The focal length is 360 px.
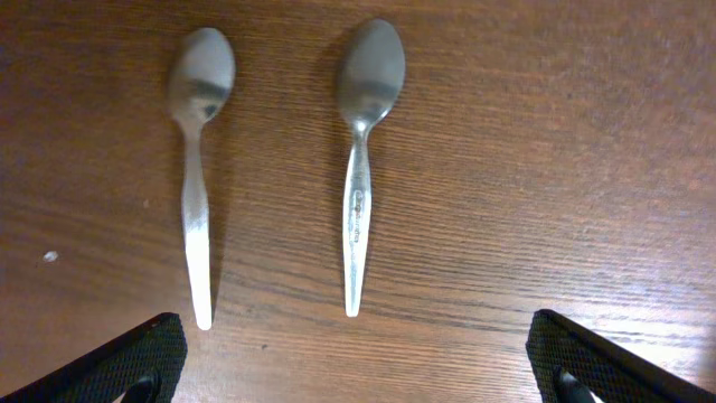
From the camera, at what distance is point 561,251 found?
6.55 inches

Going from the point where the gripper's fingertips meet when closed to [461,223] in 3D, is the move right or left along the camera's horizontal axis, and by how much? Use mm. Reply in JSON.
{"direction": "right", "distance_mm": 48}

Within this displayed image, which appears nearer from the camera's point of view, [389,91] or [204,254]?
[389,91]

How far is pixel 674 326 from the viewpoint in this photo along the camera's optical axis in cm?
17.2

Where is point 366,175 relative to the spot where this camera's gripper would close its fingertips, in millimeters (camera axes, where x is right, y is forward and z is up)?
(4, 64, 46)

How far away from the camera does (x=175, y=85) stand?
0.15 m

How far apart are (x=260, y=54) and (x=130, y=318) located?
14.5 cm

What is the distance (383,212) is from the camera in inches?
6.53

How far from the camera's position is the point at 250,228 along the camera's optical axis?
0.558 feet

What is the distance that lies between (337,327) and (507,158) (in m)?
0.11

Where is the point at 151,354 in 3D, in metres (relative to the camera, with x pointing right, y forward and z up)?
(-0.047, 0.081, -0.034)

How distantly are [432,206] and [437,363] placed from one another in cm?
8.1

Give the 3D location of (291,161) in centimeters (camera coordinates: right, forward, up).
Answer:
(-3.0, 16.3, 1.8)

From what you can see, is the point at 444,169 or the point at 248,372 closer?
the point at 444,169

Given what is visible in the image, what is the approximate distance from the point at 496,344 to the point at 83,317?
20.9 cm

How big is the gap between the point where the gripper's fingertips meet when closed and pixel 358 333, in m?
0.09

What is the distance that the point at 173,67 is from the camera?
15.3cm

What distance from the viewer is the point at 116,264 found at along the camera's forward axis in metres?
0.18

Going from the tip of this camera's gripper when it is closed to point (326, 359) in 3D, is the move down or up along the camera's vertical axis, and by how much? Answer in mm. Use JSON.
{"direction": "down", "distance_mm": 46}

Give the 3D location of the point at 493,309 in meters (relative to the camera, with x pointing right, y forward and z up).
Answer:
(0.065, 0.174, -0.051)

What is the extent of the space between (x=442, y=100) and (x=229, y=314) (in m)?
0.14

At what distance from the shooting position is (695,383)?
0.18m

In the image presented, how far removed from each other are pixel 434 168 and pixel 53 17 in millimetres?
176

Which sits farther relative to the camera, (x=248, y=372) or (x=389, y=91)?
(x=248, y=372)

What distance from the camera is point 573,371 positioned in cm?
7.7
